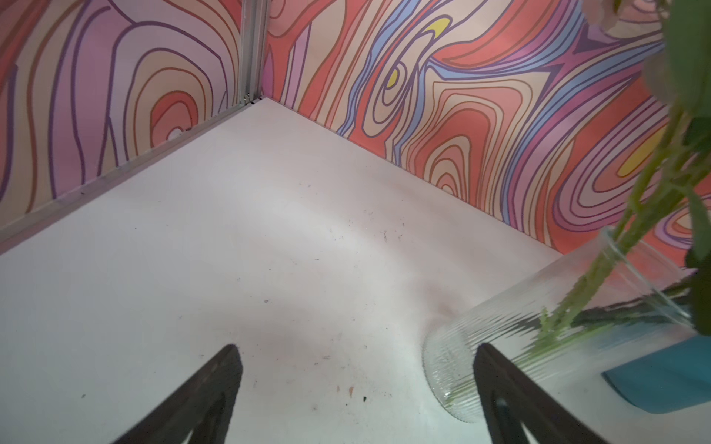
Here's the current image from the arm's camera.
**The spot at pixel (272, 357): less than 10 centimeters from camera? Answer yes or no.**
No

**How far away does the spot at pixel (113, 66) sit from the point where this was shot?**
28.3 centimeters

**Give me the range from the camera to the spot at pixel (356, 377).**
23.7 centimeters

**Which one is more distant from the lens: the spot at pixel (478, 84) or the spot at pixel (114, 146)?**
The spot at pixel (478, 84)

